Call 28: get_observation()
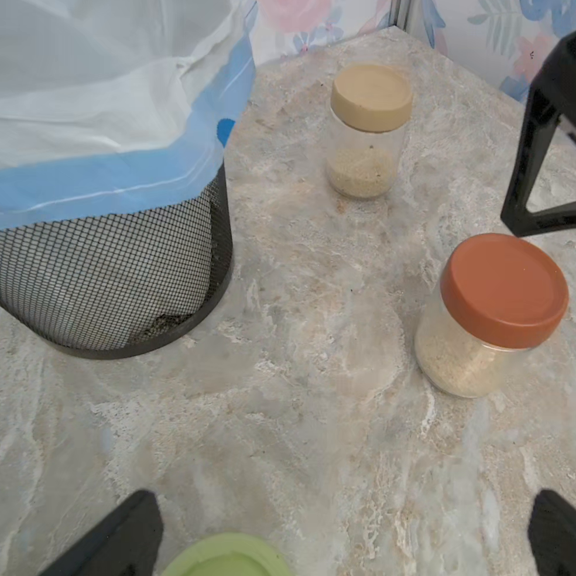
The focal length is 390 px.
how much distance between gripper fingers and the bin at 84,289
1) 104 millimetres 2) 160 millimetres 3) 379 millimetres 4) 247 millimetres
4)
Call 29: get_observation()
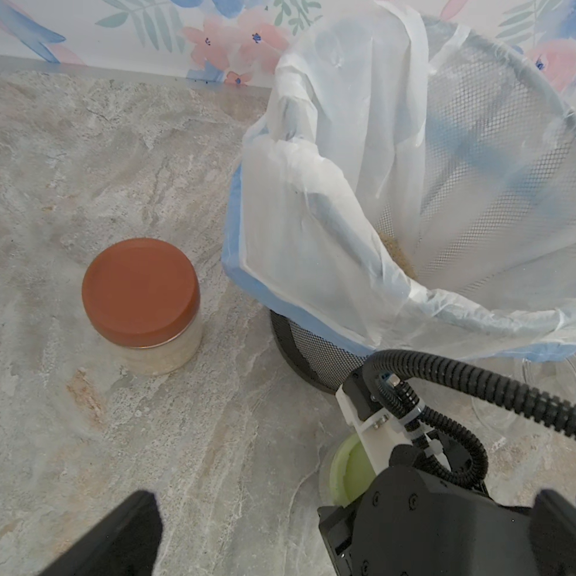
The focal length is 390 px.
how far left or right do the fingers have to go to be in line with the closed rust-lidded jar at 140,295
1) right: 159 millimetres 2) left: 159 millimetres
2)
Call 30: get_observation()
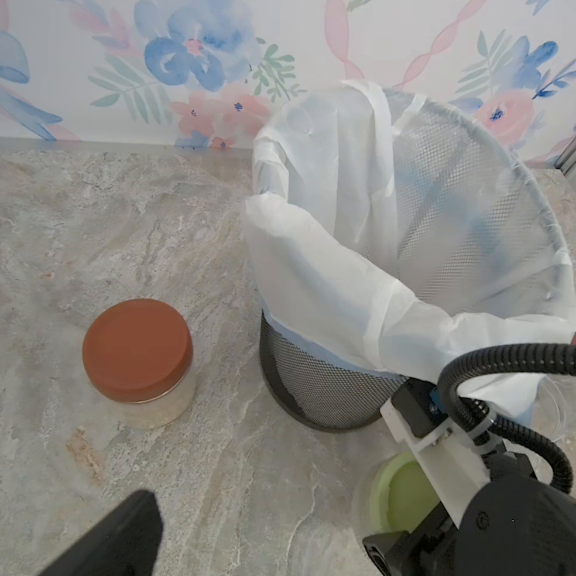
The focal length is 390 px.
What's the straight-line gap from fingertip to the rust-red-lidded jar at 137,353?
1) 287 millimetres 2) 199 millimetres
1)
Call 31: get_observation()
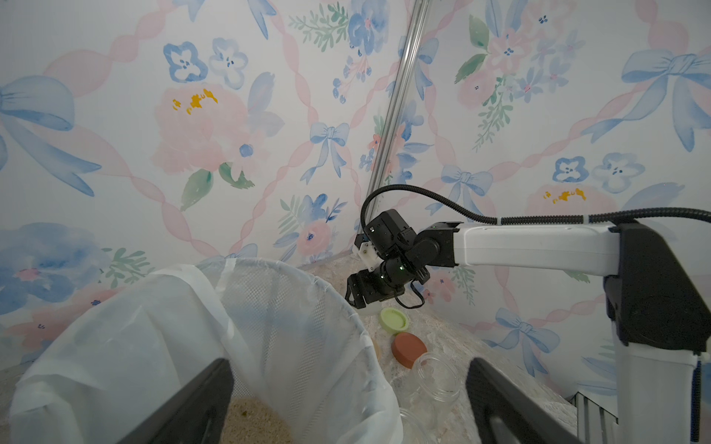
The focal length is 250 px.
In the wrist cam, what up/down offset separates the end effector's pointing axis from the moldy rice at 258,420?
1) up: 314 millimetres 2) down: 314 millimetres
2)
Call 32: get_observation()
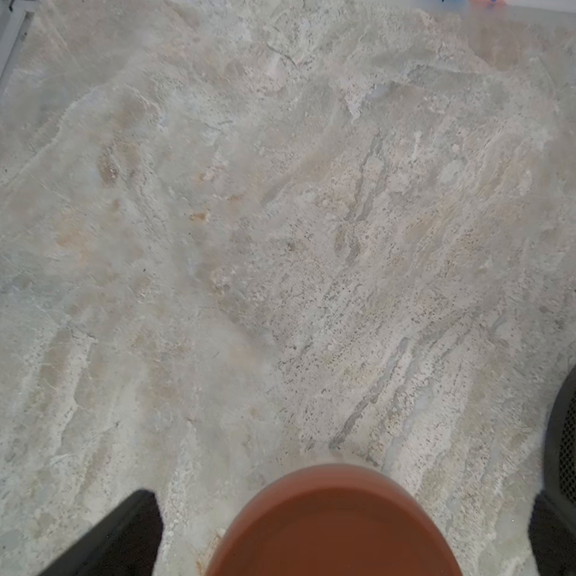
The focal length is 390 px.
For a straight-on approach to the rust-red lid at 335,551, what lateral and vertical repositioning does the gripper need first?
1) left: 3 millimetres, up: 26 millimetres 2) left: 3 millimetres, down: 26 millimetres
2)
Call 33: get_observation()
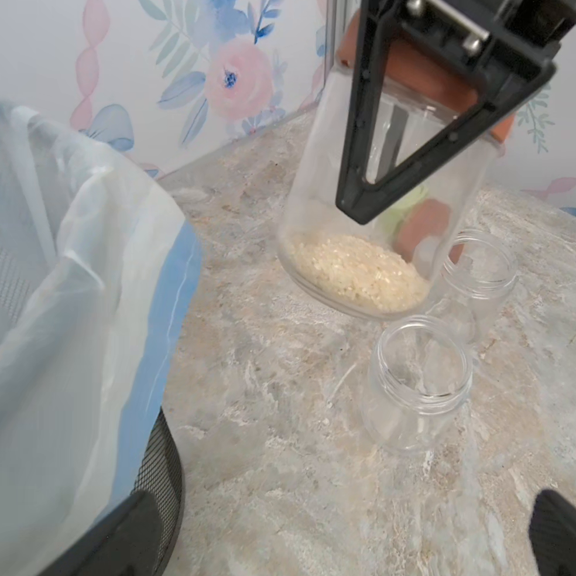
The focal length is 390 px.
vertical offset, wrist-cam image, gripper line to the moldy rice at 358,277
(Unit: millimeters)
up: 6 millimetres
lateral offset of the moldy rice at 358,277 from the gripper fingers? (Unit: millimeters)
right: 5 millimetres
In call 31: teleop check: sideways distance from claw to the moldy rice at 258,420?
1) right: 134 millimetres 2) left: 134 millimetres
2)
